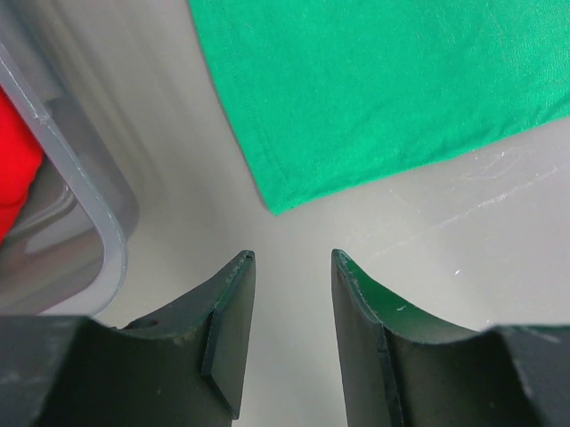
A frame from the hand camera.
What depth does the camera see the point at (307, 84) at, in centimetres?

Its depth is about 23.2 centimetres.

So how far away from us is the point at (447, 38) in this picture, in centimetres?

Close to 22.3 centimetres.

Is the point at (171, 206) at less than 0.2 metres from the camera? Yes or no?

No.

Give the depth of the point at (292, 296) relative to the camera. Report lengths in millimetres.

The point at (292, 296) sits about 274 millimetres away.

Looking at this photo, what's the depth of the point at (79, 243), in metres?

Around 0.261 metres.

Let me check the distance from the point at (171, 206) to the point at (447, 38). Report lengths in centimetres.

Straight line: 22.1 centimetres.

